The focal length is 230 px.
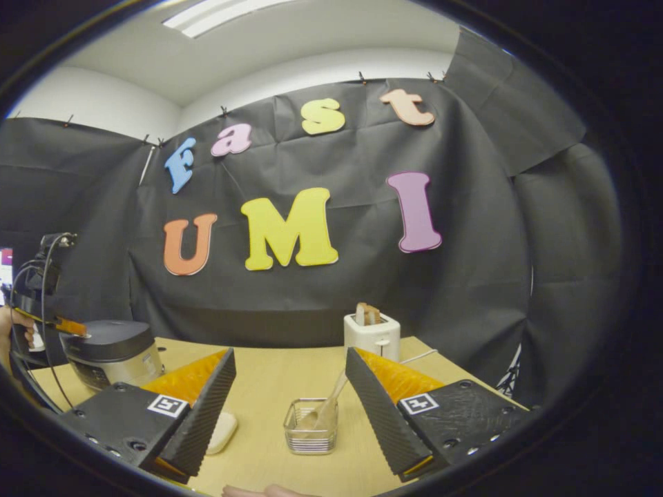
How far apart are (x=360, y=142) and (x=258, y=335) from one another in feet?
3.048

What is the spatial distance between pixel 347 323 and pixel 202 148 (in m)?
1.229

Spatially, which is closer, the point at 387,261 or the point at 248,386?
the point at 248,386

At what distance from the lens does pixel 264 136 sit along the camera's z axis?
923mm

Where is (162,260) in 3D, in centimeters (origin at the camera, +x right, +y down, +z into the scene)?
(-82.0, 5.0, 89.5)

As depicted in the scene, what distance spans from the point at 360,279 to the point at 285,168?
1.856ft

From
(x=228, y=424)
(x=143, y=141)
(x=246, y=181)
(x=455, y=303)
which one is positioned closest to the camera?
(x=228, y=424)

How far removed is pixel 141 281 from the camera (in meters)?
0.873

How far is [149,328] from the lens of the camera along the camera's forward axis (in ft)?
1.234

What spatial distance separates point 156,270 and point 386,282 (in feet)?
3.405

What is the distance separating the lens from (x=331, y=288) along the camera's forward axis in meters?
0.744

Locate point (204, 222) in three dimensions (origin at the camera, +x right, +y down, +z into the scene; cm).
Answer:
(-56.3, -14.7, 91.2)

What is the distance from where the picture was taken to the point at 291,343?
0.757 meters

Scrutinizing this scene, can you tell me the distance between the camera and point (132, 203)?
3.112 feet

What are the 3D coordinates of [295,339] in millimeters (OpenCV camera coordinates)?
(-120, 373, 755)

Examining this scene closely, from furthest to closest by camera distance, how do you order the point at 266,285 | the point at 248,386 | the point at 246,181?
1. the point at 246,181
2. the point at 266,285
3. the point at 248,386

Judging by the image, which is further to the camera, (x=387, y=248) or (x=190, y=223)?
(x=190, y=223)

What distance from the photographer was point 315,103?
880 mm

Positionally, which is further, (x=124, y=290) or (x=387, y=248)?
(x=124, y=290)

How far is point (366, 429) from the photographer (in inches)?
10.76

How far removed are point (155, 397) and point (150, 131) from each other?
277.4 centimetres

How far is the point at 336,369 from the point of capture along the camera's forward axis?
1.842ft

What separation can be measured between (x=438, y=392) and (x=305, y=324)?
2.402ft
